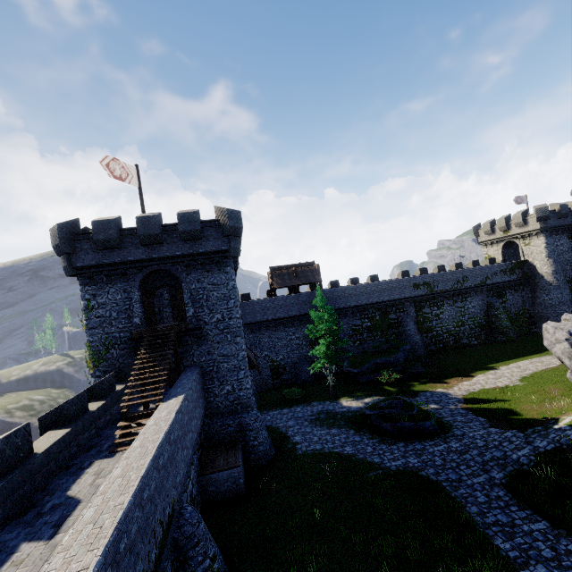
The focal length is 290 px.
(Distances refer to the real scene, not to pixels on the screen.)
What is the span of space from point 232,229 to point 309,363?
21.6 m

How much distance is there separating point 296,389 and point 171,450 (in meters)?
19.8

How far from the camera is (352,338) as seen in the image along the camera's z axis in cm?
3616

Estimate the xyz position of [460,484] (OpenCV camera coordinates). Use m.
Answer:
(8.55, 9.73, 13.99)

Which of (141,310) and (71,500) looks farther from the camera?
(141,310)

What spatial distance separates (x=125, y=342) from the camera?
18.6 m

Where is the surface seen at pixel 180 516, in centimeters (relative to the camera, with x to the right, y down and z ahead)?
(-402, 873, 1085)

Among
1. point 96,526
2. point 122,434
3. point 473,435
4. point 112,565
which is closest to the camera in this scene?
point 112,565

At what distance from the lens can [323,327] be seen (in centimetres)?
2770

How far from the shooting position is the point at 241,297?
3781cm

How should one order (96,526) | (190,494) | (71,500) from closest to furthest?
(96,526), (71,500), (190,494)

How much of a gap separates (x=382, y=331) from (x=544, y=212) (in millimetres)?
26394

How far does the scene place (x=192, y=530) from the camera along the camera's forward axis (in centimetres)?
1068

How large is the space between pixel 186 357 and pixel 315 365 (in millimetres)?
12065

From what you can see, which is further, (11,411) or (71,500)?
(11,411)

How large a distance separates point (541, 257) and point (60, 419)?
52.5m

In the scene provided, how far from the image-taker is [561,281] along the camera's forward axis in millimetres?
37438

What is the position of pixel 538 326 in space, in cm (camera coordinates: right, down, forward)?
(3526, 568, 3994)

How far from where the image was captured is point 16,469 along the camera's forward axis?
8477 millimetres

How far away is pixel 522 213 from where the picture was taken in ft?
131

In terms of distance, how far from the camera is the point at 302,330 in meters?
35.1

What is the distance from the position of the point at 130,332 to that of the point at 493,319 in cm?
4351

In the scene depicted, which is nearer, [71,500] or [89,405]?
[71,500]
